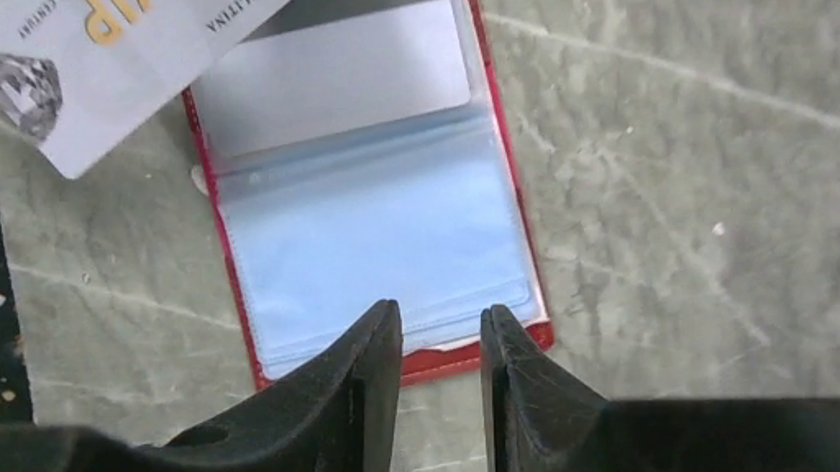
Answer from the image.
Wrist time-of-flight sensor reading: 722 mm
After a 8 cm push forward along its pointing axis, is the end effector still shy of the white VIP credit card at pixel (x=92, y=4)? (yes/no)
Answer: no
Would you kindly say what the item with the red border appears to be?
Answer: It appears to be an open card holder with clear plastic sleeves.
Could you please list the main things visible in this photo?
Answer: There is a red-edged holder with clear sleeves, a white card with gold lettering, another pale card and two dark gripper fingers on a grey-green surface.
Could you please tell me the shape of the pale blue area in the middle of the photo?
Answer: Roughly rectangular
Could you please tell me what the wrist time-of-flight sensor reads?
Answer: 722 mm
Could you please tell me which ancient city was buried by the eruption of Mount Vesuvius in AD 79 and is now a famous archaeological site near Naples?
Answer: The city was Pompeii, although nearby Herculaneum was buried as well.
